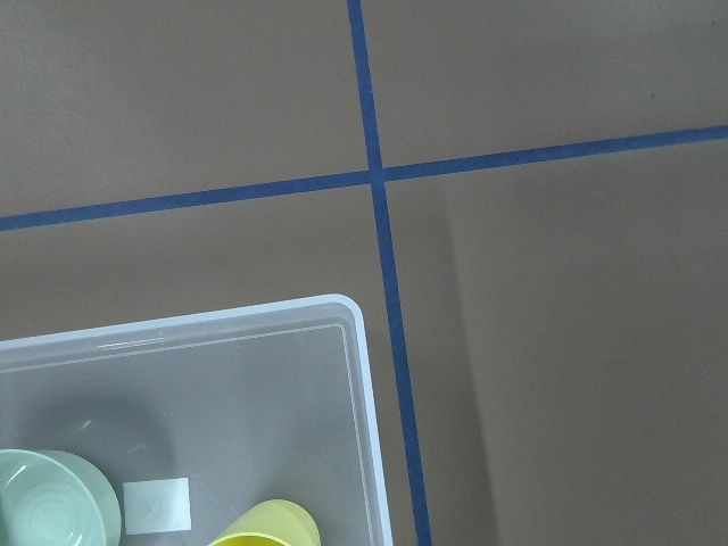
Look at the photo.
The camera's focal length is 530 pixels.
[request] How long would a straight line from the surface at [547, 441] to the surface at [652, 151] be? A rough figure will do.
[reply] 218 mm
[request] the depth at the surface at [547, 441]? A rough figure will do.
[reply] 361 mm
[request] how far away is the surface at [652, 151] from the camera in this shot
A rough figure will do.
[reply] 376 mm
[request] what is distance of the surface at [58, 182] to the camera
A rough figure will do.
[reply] 380 mm
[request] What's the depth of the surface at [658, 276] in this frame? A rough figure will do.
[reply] 369 mm
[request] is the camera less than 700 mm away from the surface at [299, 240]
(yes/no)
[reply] Yes
